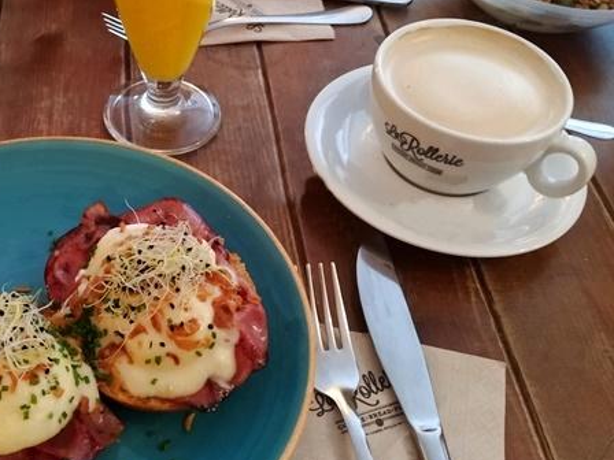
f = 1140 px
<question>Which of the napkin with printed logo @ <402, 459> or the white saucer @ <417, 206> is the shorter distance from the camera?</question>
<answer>napkin with printed logo</answer>
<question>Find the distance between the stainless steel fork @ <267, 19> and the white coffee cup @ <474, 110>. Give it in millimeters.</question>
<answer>192</answer>
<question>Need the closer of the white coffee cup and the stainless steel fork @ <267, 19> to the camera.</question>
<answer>white coffee cup</answer>
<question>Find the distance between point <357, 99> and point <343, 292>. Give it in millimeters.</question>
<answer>139</answer>
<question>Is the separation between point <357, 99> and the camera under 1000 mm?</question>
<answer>yes</answer>
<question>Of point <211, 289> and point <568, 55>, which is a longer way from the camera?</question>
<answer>point <568, 55></answer>
